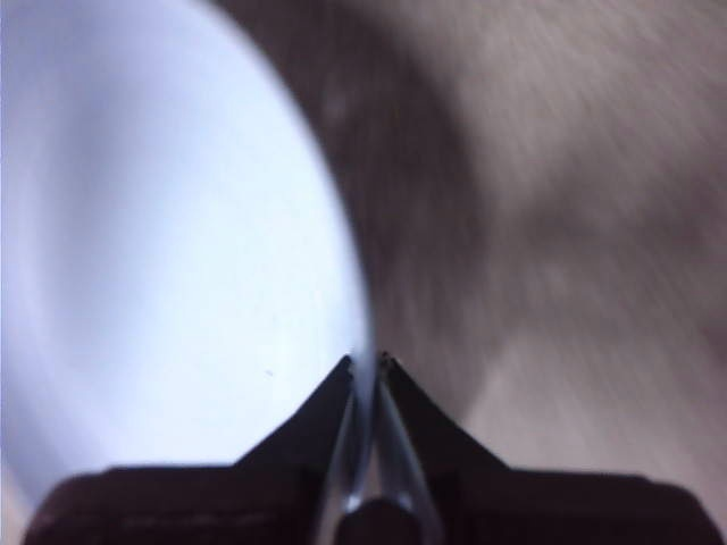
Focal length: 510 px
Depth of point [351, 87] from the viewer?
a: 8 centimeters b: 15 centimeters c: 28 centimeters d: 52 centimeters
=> b
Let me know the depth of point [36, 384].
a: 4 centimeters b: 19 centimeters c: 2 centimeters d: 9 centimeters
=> b
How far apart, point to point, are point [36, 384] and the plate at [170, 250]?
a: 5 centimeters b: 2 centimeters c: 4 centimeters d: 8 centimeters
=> d
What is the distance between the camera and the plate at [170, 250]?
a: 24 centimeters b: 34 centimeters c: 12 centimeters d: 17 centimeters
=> d
